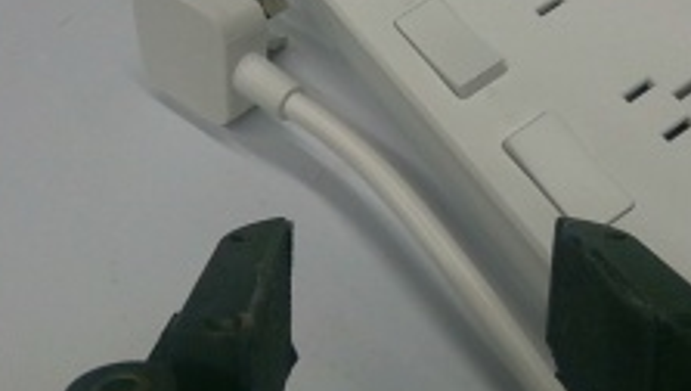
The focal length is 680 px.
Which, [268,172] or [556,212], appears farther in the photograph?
[268,172]

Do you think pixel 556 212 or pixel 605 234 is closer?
pixel 605 234

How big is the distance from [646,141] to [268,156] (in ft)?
0.328

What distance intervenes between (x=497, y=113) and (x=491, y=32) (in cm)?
2.3

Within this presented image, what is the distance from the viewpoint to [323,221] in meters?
0.183

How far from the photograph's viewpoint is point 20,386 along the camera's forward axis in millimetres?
179

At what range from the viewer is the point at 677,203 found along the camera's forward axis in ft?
0.462

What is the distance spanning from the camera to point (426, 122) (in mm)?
163

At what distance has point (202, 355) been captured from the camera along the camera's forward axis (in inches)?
2.84

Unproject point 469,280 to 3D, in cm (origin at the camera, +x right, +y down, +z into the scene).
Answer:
(2.8, 1.9, 15.0)

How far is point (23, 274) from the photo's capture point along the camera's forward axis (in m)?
0.193

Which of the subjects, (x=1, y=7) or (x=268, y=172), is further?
(x=1, y=7)

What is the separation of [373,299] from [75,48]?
0.133 m

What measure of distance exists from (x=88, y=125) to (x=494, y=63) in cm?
12.6

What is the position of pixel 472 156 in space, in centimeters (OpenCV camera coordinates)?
(2.9, -0.9, 15.5)

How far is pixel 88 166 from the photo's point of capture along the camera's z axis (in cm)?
20.5

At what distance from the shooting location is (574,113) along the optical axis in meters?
0.154
